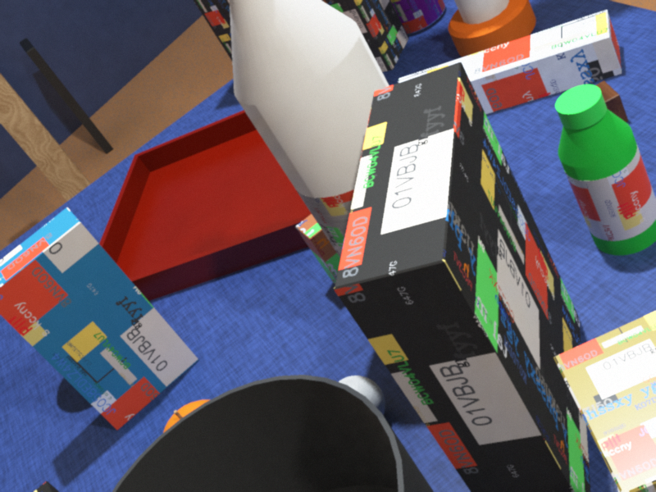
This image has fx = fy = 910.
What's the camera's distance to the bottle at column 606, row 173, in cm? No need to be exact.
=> 60 centimeters.
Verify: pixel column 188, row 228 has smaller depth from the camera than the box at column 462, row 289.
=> No.
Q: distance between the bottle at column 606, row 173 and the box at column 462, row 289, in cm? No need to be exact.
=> 24 centimeters.
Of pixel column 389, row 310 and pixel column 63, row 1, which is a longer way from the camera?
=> Pixel column 63, row 1.
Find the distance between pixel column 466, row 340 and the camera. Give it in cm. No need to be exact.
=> 42 centimeters.
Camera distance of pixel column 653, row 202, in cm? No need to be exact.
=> 63 centimeters.
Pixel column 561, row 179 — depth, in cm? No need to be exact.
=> 73 centimeters.
